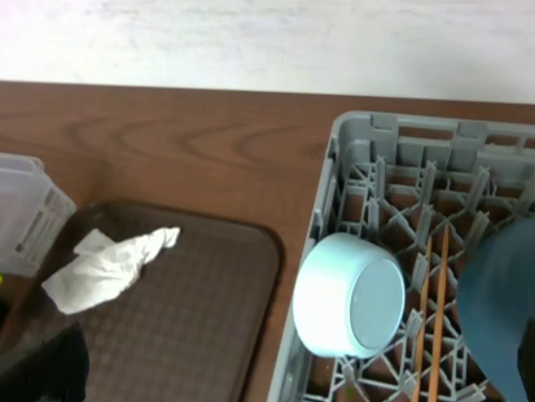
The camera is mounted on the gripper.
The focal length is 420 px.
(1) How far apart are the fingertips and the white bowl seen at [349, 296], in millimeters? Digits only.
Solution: 263
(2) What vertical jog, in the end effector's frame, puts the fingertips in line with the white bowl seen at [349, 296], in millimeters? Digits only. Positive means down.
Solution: 147
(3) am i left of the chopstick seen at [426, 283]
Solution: Yep
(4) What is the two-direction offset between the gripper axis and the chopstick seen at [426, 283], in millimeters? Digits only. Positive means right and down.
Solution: 128, 197
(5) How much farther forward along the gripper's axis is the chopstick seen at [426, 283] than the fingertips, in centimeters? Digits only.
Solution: 30.4
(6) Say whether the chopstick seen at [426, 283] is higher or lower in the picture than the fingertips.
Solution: Higher
